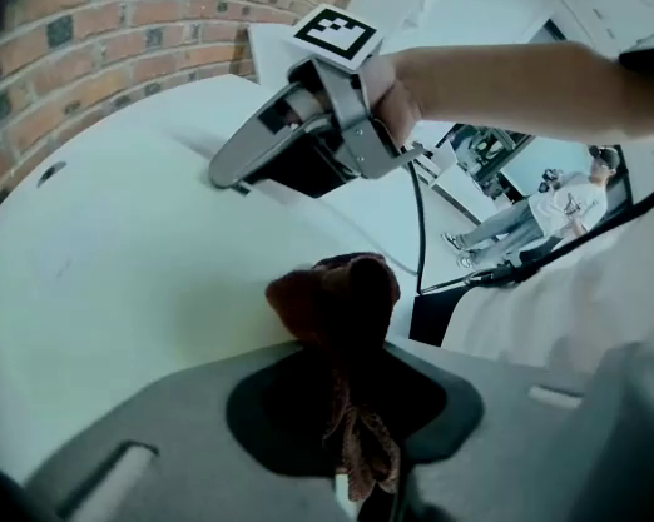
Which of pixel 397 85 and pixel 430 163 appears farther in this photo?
pixel 430 163

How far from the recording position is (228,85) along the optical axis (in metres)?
0.32

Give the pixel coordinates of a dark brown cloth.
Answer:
(335,302)

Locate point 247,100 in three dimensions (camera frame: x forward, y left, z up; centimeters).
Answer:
(31.3, 18.1, 33.6)

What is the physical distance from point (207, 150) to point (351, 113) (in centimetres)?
22.6

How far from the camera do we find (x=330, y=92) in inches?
4.01

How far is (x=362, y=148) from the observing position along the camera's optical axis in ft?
0.44

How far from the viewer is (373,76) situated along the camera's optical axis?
0.10 metres

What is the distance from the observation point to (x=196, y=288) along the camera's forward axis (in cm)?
10.7

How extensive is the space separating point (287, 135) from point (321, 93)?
0.149 ft

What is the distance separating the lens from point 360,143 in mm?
132

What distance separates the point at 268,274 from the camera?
0.424ft

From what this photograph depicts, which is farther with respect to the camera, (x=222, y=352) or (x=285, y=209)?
(x=285, y=209)

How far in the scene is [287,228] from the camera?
0.15 metres

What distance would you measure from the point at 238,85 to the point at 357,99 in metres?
0.45

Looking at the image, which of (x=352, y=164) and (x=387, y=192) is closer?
(x=352, y=164)

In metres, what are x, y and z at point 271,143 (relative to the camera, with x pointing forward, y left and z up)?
(0.123, 0.043, 0.086)

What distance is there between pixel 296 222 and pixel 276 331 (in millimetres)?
88
